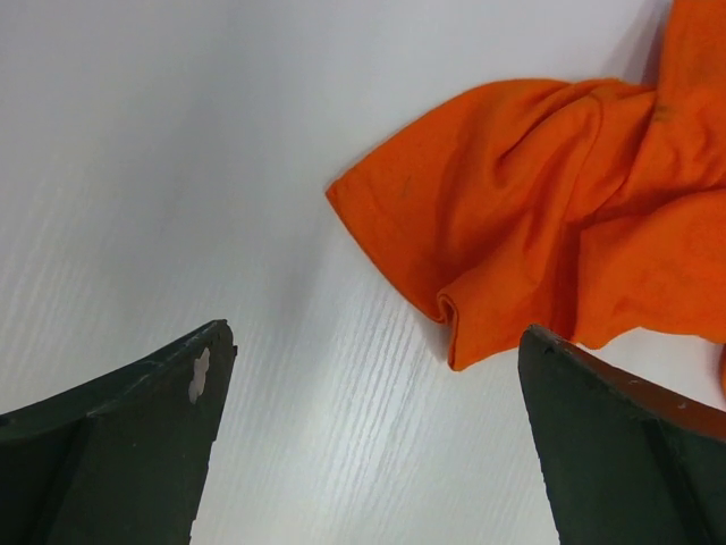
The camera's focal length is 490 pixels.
Between point column 237, row 293 and point column 682, row 437, how far is it? Answer in cm. 18.5 centimeters
Let me know the depth of point column 237, row 293. Answer in cm. 22.2 centimeters
How much farther away does point column 457, row 282 sit than point column 682, row 437? Answer in cm. 16.3 centimeters
Tell me the distance from the viewpoint to point column 352, row 379. Answer in cm. 24.1 centimeters
In this picture, how far from the camera is point column 660, row 202? Answer in cm. 26.0 centimeters
Can you estimate how far point column 457, row 282 is from point column 352, row 379? Answer in cm. 7.0 centimeters
which one is more distant point column 73, row 493 or point column 501, row 64 Point column 501, row 64
